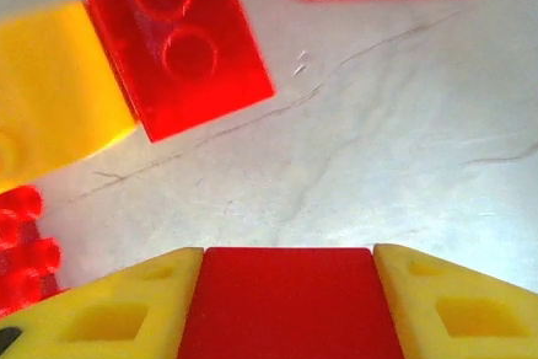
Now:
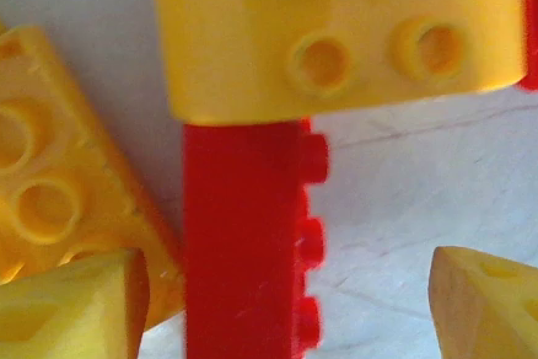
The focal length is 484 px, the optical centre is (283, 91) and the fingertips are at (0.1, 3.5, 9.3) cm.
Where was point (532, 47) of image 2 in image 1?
[140, 109]
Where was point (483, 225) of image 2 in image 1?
[223, 231]
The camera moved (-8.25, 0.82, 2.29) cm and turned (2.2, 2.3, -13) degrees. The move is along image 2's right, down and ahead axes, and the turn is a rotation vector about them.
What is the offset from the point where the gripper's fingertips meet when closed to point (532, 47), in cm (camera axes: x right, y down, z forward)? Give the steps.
In image 1: (140, 109)
Lens distortion: small
With the camera's turn undone = (140, 109) rotated by (-2.2, -2.3, 13) degrees = (116, 93)
Shift in x = 116 - 532 = -416 px
Pixels from centre = 116 - 283 = -167 px
Depth = (focal length × move right - pixels from centre × move ahead) / shift = (484 × (-8.25) - (-167) × 2.29) / (-416) = (-3993 - (-382.43)) / (-416) = -3610.57 / (-416) = 8.7 cm
Right of the camera = (x - centre x) × depth / focal length = (532 - 283) × 8.7 / 484 = 4.5 cm
Down from the camera = (y - centre y) × depth / focal length = (47 - 91) × 8.7 / 484 = -0.8 cm
Offset = (right, down, depth) - fingertips = (4.5, -0.8, 8.7) - (0.1, 3.5, 9.3) = (4.4, -4.3, -0.6) cm
Is that point where the fingertips would close? no
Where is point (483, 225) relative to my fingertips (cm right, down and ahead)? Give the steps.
In image 1: (223, 231)
Lens distortion: small
With the camera's turn undone = (223, 231) rotated by (-2.2, -2.3, 13) degrees = (170, 233)
Shift in x = 170 - 483 = -313 px
Pixels from centre = 170 - 283 = -113 px
Depth = (focal length × move right - pixels from centre × move ahead) / shift = (484 × (-8.25) - (-113) × 2.29) / (-313) = (-3993 - (-258.77)) / (-313) = -3734.23 / (-313) = 11.9 cm
Right of the camera = (x - centre x) × depth / focal length = (483 - 283) × 11.9 / 484 = 4.9 cm
Down from the camera = (y - centre y) × depth / focal length = (225 - 91) × 11.9 / 484 = 3.3 cm
Offset = (right, down, depth) - fingertips = (4.9, 3.3, 11.9) - (0.1, 3.5, 9.3) = (4.8, -0.2, 2.6) cm
Is that point where the fingertips would close? no
